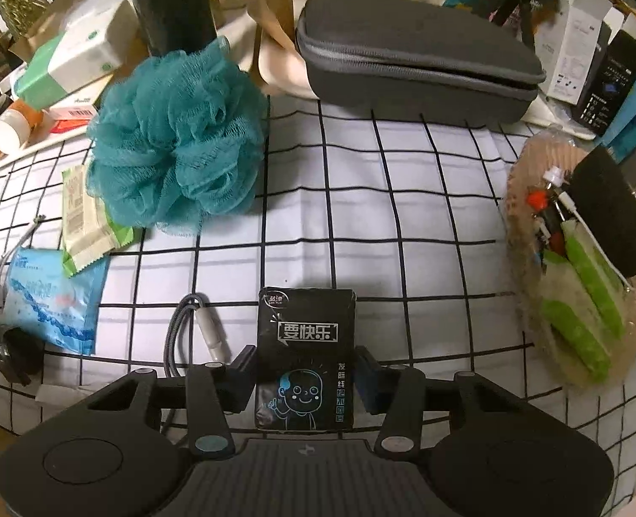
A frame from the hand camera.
camera range to the grey zip case at column 415, row 54:
17.8 cm.
the woven basket at column 526, row 220 camera range:
20.7 cm.
farthest of the black tissue pack at column 306, row 351 and the checked cloth at column 395, row 220:
The checked cloth.
foreground pick, point column 459, row 275 vs point column 226, row 105:
Point column 226, row 105.
farther object (the green wipes pack at column 85, row 220 | point column 392, row 147):
Point column 392, row 147.
measured depth of point column 523, row 279:
18.6 cm.
